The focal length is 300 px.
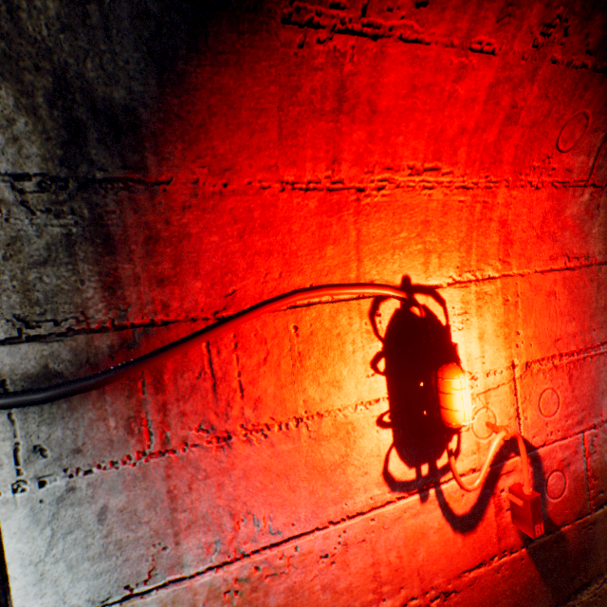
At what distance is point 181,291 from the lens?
763mm

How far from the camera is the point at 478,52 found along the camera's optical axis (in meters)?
0.75

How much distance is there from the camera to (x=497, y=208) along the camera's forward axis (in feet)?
3.36

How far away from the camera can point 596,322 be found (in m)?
1.27

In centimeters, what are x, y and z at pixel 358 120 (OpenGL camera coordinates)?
(14, 46, -76)

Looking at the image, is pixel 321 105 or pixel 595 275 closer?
pixel 321 105

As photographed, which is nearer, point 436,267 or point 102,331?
point 102,331

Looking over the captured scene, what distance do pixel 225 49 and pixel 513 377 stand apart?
1331mm

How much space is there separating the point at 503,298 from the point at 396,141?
27.2 inches

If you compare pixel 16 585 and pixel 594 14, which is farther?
pixel 594 14

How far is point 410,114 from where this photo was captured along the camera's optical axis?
2.60 feet

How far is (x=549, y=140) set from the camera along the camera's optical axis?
3.23 feet

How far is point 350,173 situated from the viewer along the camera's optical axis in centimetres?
82

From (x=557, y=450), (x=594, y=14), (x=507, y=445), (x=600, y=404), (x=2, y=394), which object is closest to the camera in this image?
(x=2, y=394)

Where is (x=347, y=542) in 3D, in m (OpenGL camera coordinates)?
(0.13, -0.73, -0.93)

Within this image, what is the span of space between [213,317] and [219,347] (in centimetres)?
8

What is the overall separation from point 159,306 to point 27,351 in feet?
0.96

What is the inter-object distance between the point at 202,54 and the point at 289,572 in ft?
4.27

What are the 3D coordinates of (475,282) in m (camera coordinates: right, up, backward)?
(0.60, 0.07, -1.06)

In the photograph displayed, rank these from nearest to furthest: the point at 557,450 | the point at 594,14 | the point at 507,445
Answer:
the point at 594,14 < the point at 507,445 < the point at 557,450

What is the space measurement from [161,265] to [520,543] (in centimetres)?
157

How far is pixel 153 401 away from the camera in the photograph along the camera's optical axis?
0.77 m

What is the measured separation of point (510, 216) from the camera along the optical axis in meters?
1.06
